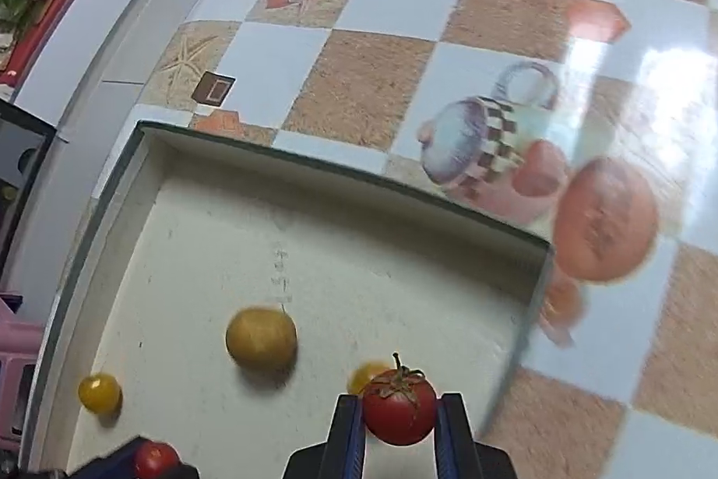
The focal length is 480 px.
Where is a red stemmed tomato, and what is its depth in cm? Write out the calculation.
Position in the image: (399, 405)
Edges: (371, 433), (426, 378)
Size in the image = √((426 − 371)² + (433 − 378)²) = 78 px
True size ≈ 2.0 cm
Depth = focal length × true size ÷ size in the image = 480 × 2.0 ÷ 78 = 12.3 cm
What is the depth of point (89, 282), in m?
0.213
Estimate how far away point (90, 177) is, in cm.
109.8
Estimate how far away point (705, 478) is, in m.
0.141
